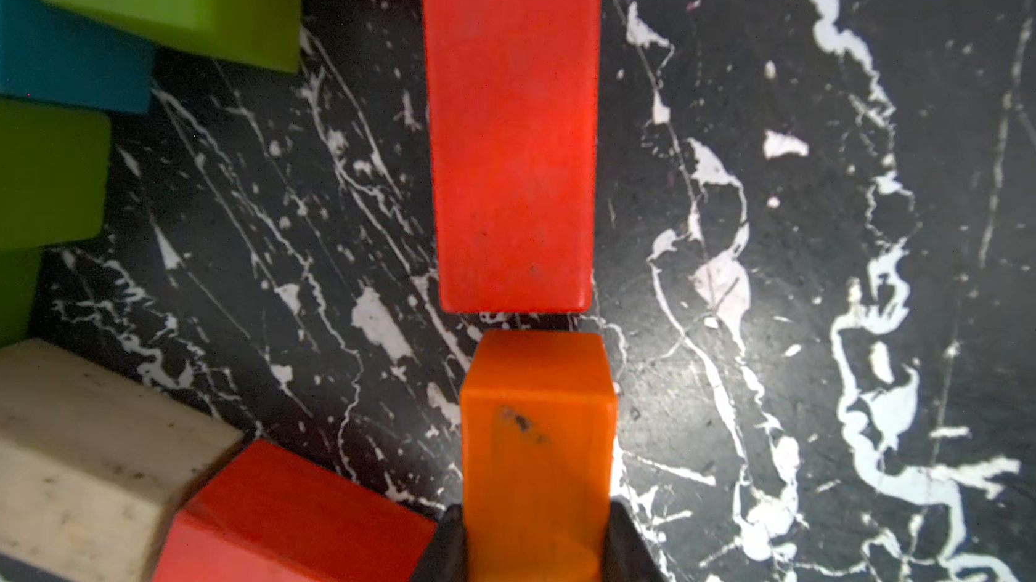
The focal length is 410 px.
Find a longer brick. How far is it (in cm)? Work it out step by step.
Pixel: (512, 124)
Opposite edges: (429, 122), (597, 122)
Span in the image = 597 - 429 = 168 px
True span ~ 2.8 cm
Distance = focal length * true span / span in the image = 410 * 2.8 / 168 = 6.8 cm
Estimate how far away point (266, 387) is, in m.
0.11
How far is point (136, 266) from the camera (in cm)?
10.7
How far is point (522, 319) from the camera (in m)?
0.11
